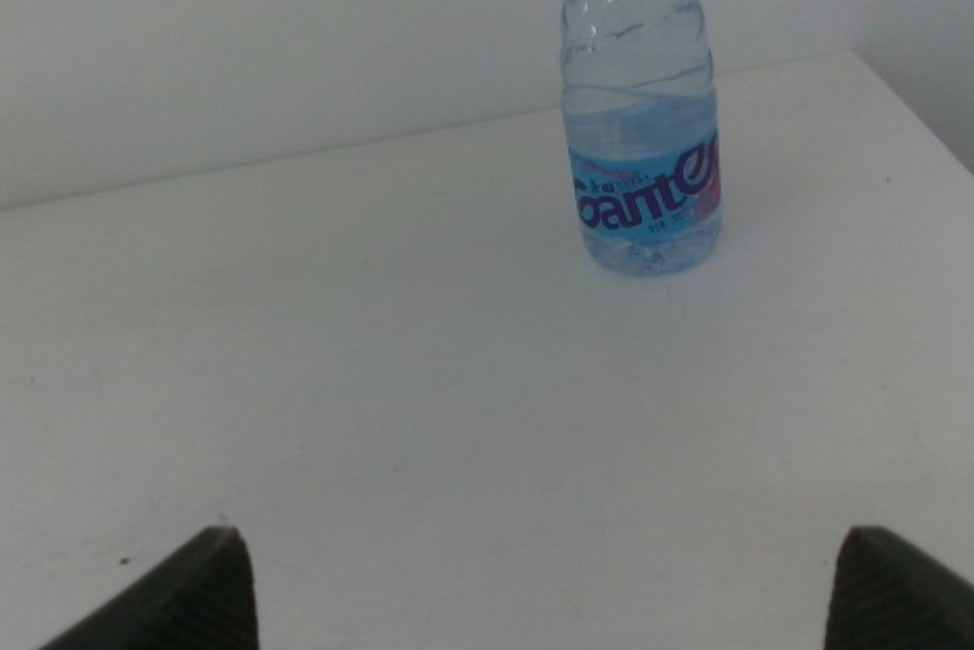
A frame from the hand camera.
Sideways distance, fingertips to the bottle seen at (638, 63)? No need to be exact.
2in to the right

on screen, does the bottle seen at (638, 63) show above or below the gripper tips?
above

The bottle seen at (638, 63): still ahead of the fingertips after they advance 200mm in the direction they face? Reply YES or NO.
YES

